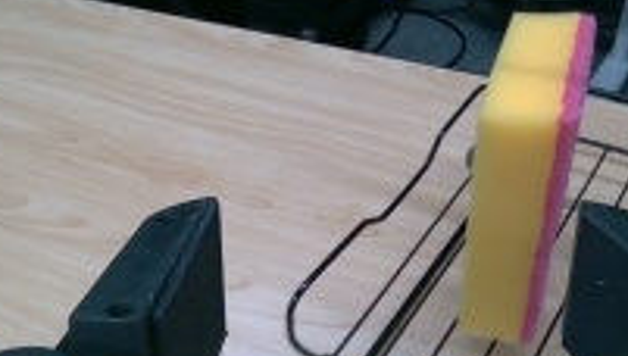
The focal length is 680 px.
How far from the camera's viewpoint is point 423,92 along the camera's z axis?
18.78 inches

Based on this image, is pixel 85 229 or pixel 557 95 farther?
pixel 85 229

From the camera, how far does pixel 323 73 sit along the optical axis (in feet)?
1.68

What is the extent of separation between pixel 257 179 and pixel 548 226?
229 millimetres

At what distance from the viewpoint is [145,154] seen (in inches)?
17.89

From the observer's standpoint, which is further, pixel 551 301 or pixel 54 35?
pixel 54 35

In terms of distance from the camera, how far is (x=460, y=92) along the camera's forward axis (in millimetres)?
472

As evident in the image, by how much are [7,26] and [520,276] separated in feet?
1.80

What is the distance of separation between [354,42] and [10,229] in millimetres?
1509

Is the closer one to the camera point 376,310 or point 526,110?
point 526,110

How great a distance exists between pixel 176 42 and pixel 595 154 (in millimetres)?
344

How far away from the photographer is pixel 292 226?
0.39 m

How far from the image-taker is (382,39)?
1859mm

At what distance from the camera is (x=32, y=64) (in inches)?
22.47

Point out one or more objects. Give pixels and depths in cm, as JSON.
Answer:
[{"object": "sponge", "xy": [523, 173], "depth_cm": 21.3}]

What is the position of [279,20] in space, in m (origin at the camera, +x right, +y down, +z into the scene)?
(-0.088, -0.410, 1.818)

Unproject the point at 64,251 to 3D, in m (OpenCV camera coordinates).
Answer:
(-0.142, 0.042, 0.390)

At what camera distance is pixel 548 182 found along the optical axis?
0.696 ft
